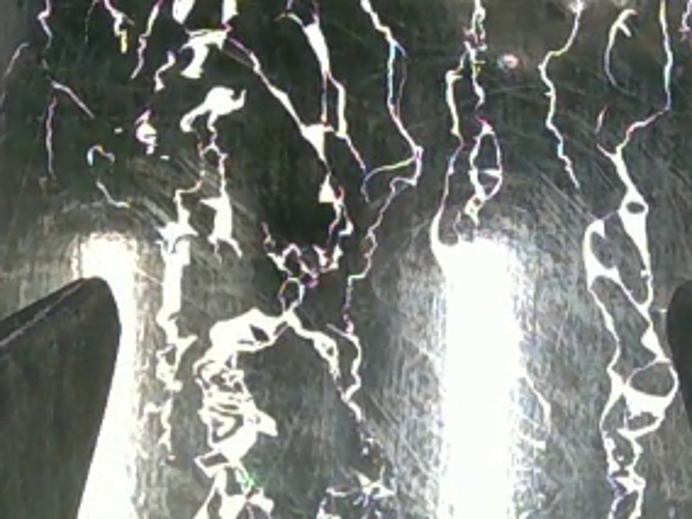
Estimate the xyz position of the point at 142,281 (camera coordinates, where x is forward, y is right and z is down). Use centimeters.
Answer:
(32.4, -6.7, 0.7)

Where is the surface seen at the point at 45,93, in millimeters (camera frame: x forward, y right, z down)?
(320, -100, -55)

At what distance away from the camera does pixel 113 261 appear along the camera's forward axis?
32.3cm

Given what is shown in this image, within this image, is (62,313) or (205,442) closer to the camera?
(62,313)

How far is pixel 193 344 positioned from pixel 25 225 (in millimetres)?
68

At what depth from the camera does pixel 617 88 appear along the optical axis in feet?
1.084

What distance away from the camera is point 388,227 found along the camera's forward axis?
0.328 m

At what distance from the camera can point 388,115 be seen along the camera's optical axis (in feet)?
1.071

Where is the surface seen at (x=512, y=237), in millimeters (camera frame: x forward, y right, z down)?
(331, 59, -8)

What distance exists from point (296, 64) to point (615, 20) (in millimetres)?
115

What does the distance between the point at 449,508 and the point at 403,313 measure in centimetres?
6.9

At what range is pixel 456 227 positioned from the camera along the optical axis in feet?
1.081

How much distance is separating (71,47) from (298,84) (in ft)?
0.250

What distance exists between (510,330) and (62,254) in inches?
6.06

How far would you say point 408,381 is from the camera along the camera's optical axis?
13.03 inches

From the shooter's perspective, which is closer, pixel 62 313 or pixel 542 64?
pixel 62 313

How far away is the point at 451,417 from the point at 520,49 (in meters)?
0.131

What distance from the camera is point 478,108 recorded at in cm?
32.8

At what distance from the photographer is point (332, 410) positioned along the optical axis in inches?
12.98

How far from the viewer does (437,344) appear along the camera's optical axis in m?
0.331
